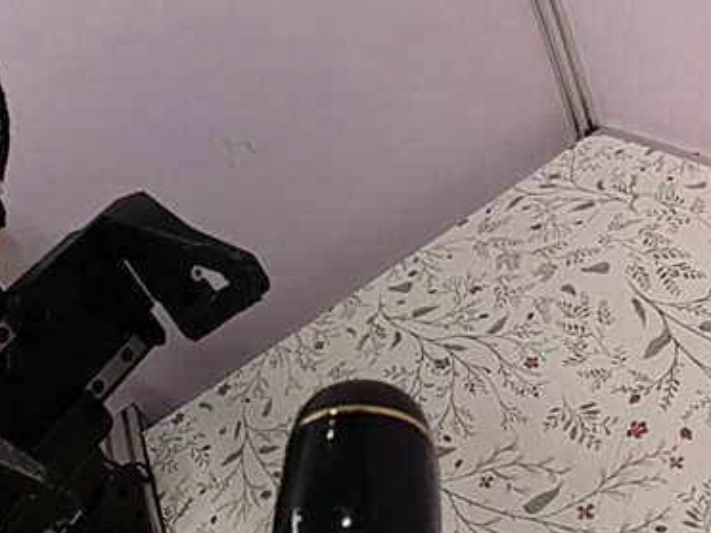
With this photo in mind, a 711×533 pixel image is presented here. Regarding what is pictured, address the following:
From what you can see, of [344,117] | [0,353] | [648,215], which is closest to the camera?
[0,353]

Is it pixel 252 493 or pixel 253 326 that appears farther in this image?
pixel 253 326

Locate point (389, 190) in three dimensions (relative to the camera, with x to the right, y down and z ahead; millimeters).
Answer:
(44, -96, 827)

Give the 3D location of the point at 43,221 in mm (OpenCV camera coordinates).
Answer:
(-346, -50, 667)

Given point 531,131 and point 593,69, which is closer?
point 593,69

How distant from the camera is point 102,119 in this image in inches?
25.97

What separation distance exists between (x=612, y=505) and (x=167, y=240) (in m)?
0.357

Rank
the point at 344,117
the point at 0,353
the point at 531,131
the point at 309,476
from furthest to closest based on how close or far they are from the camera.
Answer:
the point at 531,131, the point at 344,117, the point at 0,353, the point at 309,476

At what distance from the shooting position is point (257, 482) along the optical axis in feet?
1.929

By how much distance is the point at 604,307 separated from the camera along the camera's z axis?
0.578 meters

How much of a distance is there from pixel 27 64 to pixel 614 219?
64.9cm

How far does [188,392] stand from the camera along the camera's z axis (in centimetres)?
80.6

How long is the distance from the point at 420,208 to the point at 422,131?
0.333ft

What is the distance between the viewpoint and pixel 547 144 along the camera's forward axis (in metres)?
0.903

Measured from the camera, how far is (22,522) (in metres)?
0.190

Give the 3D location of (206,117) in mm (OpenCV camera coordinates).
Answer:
(-167, -166, 706)

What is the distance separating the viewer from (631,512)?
40.5 cm

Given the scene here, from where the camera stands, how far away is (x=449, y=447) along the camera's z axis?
0.526 meters

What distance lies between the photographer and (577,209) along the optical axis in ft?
2.362

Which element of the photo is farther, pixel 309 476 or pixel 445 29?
pixel 445 29

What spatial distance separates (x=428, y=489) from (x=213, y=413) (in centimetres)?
65.7

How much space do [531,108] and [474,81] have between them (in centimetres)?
10.5

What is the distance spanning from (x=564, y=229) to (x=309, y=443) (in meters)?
0.666
